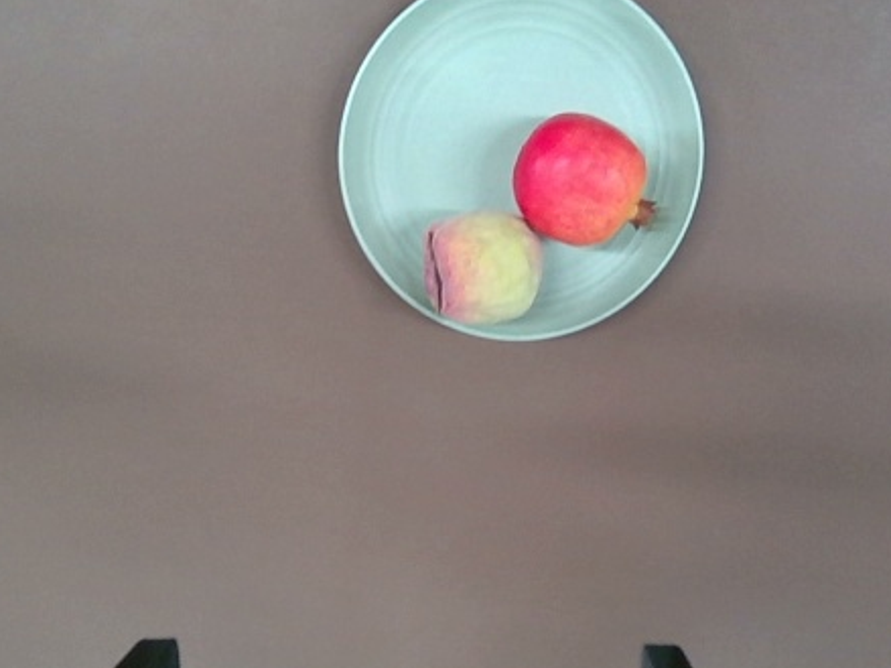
Find the true width of the red pomegranate. In inches, please. Digits only.
3.0
I'm wondering how far the green plate seen at (508, 47) is from the red pomegranate seen at (579, 169). In inches, please. Digits only.
4.3
The green plate is how far from the camera? In inches, please. Digits only.
19.2
